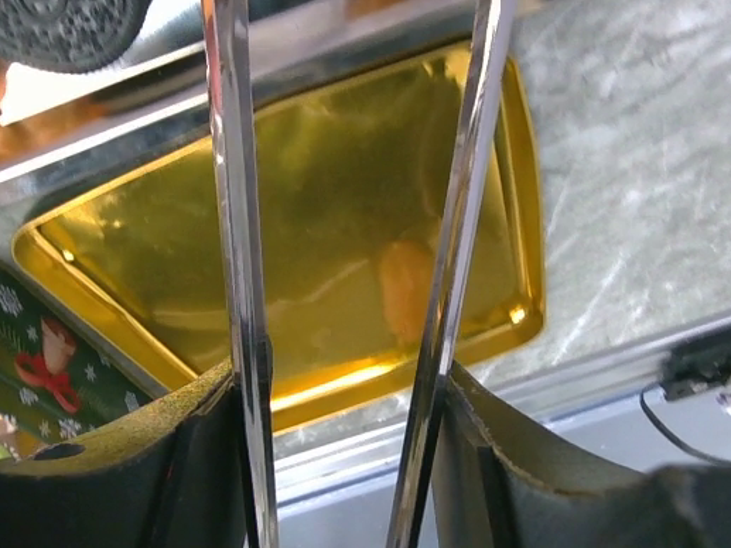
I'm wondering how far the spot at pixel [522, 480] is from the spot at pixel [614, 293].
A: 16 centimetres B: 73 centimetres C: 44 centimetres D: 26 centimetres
D

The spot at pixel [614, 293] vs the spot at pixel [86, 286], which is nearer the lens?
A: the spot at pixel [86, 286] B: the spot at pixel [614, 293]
A

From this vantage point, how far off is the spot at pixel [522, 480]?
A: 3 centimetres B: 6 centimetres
B

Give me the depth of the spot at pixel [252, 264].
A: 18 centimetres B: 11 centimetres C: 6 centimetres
B

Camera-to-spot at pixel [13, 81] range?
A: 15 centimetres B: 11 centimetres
A

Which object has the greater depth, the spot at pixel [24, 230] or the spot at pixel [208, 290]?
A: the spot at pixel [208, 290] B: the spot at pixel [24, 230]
A

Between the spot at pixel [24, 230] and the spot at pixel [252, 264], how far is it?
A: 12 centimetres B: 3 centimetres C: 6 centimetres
A

